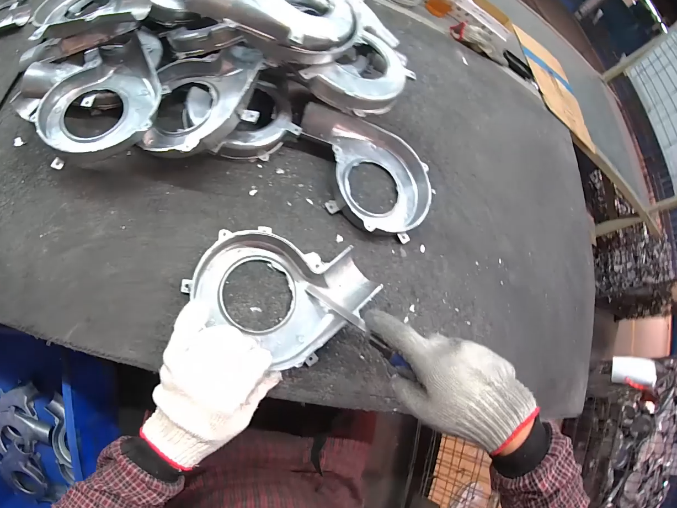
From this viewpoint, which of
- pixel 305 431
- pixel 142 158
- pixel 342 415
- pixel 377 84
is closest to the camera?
pixel 142 158

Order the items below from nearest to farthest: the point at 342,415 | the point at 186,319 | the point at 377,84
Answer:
1. the point at 186,319
2. the point at 377,84
3. the point at 342,415

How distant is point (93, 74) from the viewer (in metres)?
0.303

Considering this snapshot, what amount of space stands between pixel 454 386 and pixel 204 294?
0.269m

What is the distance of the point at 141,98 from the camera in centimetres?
33.9

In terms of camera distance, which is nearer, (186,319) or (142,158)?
(186,319)

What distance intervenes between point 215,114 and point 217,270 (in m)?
0.186

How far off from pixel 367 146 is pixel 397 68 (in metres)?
0.126

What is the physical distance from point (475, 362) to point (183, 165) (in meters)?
0.385

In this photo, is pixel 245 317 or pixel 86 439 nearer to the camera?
pixel 245 317

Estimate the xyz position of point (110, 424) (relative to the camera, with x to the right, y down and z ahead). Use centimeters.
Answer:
(-41.0, 31.4, 46.5)

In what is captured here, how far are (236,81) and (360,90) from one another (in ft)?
0.498

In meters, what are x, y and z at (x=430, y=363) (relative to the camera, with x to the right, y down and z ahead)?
(0.085, 0.095, 0.287)

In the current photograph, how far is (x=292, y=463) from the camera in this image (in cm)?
42.6

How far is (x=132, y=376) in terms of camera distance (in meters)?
0.499

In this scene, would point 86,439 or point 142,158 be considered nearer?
point 142,158

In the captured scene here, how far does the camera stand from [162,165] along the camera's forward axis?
366mm

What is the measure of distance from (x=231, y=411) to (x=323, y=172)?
31.1 cm

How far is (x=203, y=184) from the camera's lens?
0.379m

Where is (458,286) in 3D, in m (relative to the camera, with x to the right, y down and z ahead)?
(0.182, 0.045, 0.487)

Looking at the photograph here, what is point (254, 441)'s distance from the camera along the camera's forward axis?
44.7 centimetres

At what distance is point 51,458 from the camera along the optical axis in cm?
49.9

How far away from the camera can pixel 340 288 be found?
0.410 m
